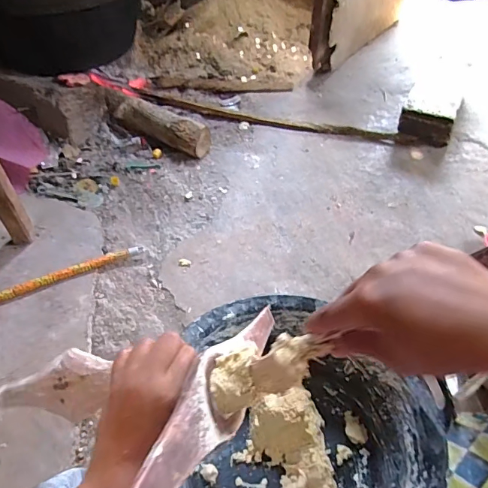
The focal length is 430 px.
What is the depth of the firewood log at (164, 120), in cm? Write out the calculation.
Edge pixels: (105, 101), (210, 146)
Physical size ≈ 35.7 cm
Apparent size = √((210 - 105)² + (146 - 101)²) = 114 px
Depth = focal length × physical size / apparent size = 430 × 35.7 / 114 = 134.7 cm
